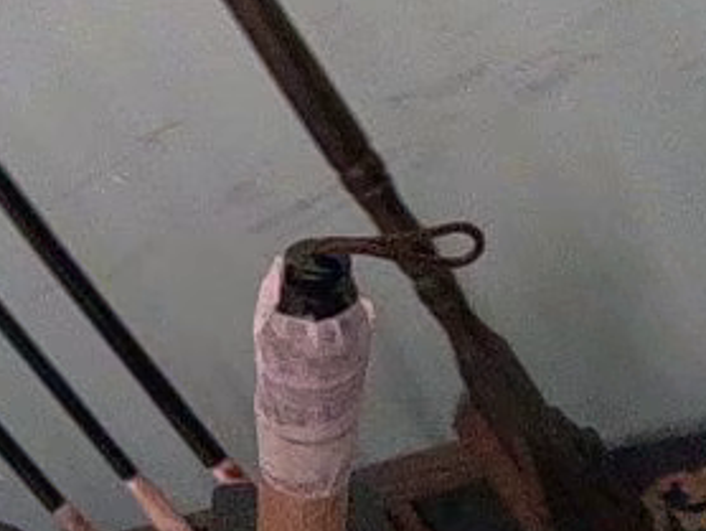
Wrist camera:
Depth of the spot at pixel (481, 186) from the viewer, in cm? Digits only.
40.4
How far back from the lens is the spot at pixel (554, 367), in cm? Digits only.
44.6
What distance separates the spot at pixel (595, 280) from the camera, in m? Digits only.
0.415
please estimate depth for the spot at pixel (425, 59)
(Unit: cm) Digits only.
37.7
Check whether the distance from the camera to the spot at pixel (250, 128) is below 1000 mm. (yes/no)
Yes.
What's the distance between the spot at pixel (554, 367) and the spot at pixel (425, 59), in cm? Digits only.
15.1
